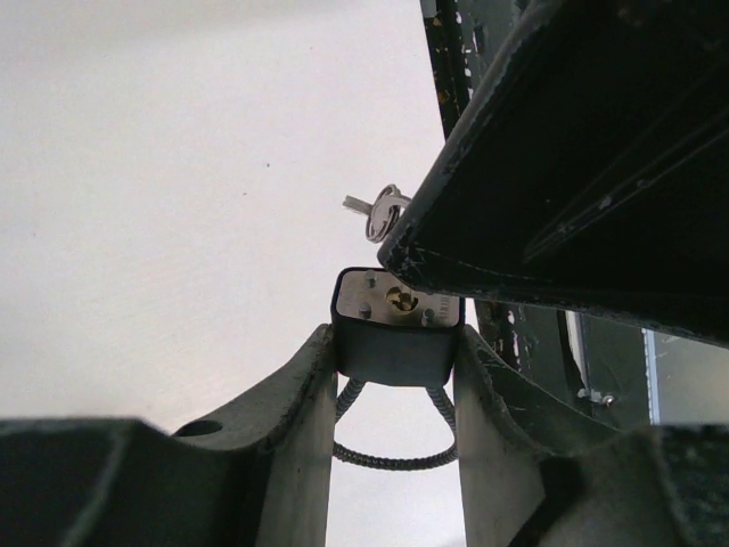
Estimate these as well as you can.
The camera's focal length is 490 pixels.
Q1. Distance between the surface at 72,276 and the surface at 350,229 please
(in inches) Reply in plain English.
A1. Going straight from the surface at 72,276 to the surface at 350,229 covers 6.5 inches.

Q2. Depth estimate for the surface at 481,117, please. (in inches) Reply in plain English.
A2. The surface at 481,117 appears at a camera distance of 2.7 inches.

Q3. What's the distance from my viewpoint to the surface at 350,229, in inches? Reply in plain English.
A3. The distance between the camera and the surface at 350,229 comes out to 12.9 inches.

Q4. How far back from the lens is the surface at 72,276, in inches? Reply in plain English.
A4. The surface at 72,276 sits 11.7 inches from the camera.

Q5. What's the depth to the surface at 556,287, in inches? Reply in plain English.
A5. The surface at 556,287 sits 3.4 inches from the camera.

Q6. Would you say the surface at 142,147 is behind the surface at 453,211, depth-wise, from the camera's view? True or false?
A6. True.

